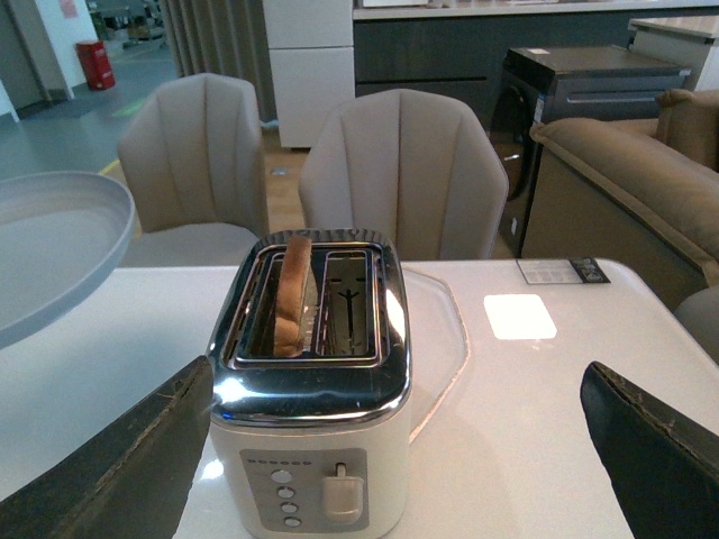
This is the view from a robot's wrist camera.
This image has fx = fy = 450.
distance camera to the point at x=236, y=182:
1.416 m
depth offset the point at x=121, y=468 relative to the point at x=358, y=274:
-0.379 m
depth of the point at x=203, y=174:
1.450 m
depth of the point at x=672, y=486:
0.074 m
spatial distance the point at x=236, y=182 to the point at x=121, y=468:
1.432 m
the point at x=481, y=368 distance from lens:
0.561 m
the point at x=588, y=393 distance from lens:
0.097 m
